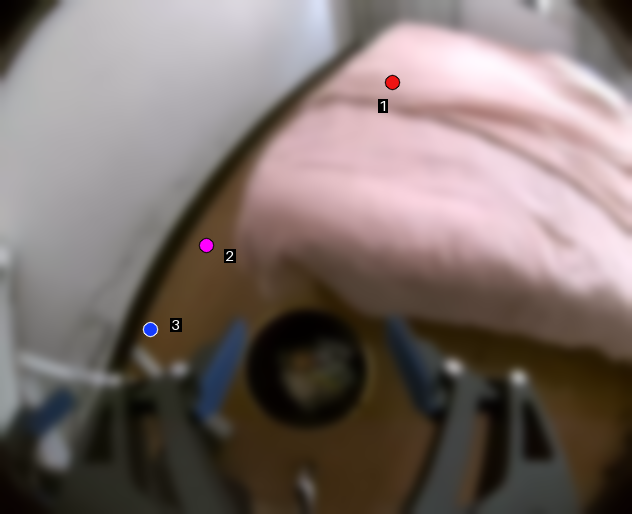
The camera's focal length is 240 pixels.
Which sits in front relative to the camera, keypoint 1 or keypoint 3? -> keypoint 1
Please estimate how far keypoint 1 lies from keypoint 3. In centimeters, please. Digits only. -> 117.0
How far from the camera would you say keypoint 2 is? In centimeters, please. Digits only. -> 89.2
